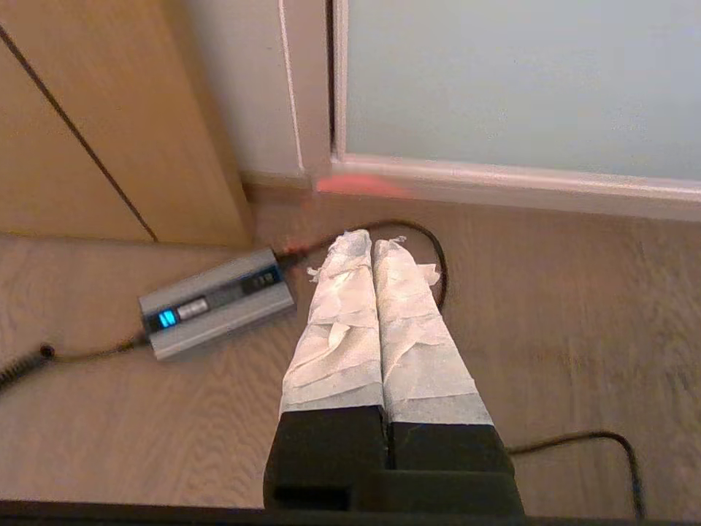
1. is the spot at pixel (526, 22) nearer to camera compared to the spot at pixel (30, 220)
A. Yes B. No
A.
2. Check whether the distance from the camera to the spot at pixel (199, 153) is below 30 centimeters.
A. No B. Yes
A.
3. Could you check if the spot at pixel (418, 168) is closer to the camera than 120 centimeters?
A. Yes B. No
A.
